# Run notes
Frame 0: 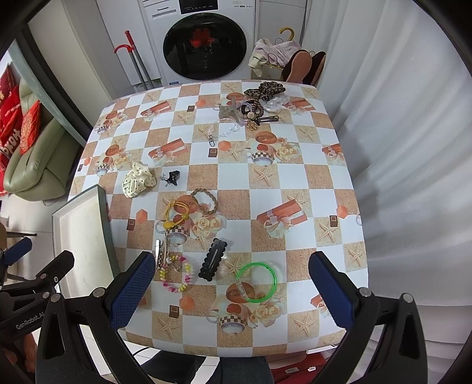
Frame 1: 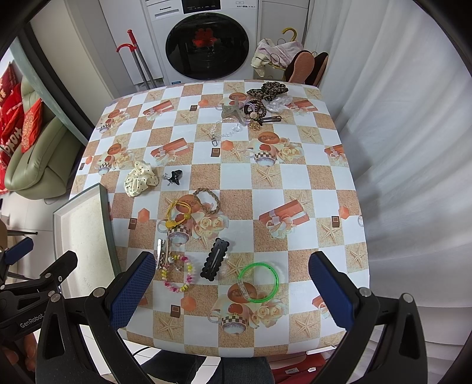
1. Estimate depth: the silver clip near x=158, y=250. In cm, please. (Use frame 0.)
approx. 33.6 cm
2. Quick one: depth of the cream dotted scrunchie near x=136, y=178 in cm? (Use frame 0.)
approx. 37.4 cm
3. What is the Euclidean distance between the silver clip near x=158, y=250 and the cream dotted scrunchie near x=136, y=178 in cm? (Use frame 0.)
approx. 16.8 cm
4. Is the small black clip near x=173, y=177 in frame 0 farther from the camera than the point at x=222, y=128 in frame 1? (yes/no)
no
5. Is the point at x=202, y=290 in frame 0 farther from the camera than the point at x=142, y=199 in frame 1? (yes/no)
no
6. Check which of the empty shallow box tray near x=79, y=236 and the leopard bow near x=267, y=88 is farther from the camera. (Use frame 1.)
the leopard bow
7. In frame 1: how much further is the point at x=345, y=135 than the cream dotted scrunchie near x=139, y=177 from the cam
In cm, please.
approx. 18.6 cm
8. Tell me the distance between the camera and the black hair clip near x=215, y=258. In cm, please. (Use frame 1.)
approx. 32.7 cm
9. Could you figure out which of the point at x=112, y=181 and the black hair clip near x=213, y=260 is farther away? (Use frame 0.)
the point at x=112, y=181
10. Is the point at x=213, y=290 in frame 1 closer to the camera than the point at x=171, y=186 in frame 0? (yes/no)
yes
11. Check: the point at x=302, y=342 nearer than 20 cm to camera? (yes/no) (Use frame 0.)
no
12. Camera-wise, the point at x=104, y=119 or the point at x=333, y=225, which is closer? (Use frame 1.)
the point at x=333, y=225
